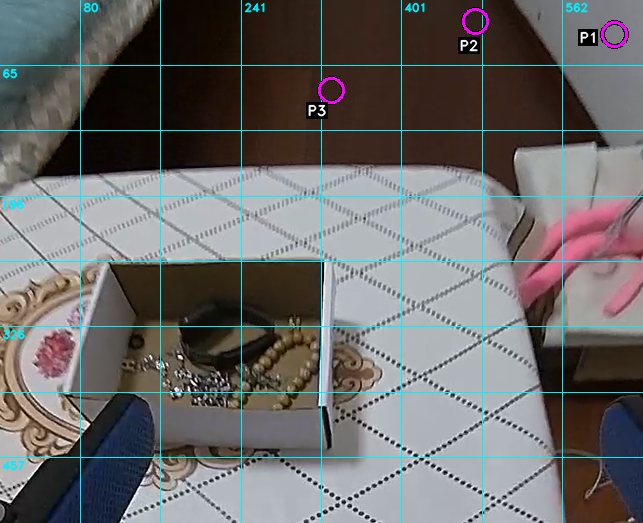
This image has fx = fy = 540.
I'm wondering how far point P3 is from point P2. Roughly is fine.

0.7 metres

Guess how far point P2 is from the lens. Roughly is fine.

1.8 metres

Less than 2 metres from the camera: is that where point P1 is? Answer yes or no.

Yes

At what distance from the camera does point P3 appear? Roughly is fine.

1.5 metres

